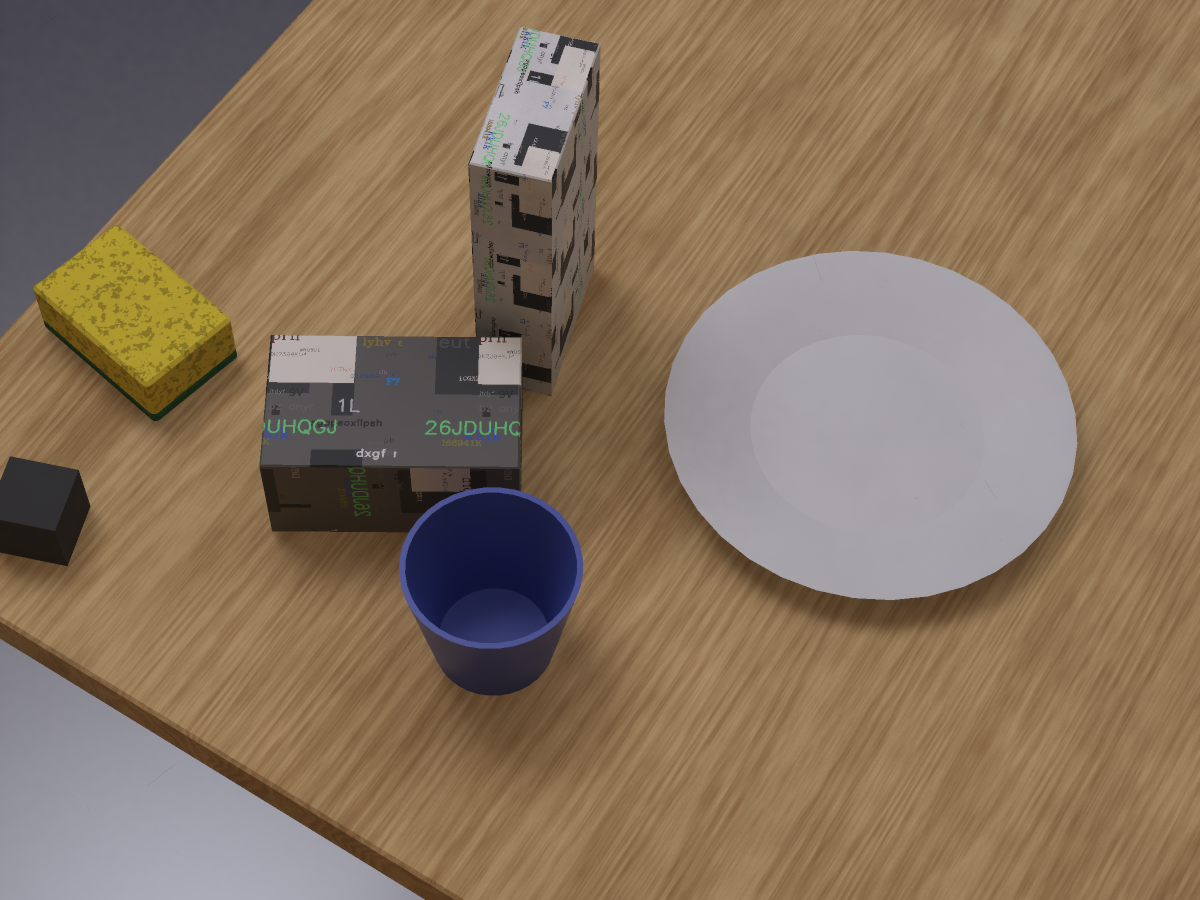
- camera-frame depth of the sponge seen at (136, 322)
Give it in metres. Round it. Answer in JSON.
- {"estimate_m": 1.3}
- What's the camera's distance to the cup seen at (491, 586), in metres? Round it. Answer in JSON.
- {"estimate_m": 1.2}
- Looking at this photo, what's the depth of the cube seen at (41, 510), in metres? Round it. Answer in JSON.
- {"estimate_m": 1.2}
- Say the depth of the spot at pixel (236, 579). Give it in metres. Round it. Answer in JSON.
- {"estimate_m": 1.2}
